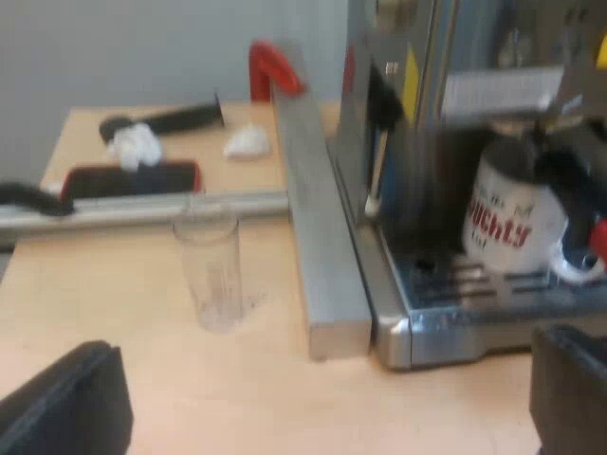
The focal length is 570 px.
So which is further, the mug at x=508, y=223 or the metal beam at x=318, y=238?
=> the metal beam
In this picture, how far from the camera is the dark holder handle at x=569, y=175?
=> around 35.8 centimetres
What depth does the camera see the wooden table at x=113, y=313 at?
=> around 52.9 centimetres
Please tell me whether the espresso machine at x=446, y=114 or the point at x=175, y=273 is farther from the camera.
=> the point at x=175, y=273
